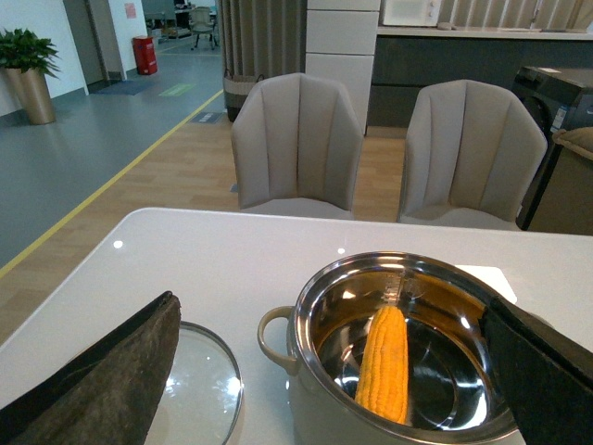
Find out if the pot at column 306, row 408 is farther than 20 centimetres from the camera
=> Yes.
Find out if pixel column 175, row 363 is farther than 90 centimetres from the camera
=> No.
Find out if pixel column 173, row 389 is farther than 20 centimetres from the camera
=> Yes.
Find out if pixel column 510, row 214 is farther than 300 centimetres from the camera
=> No.
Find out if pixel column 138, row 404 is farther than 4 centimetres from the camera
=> Yes.
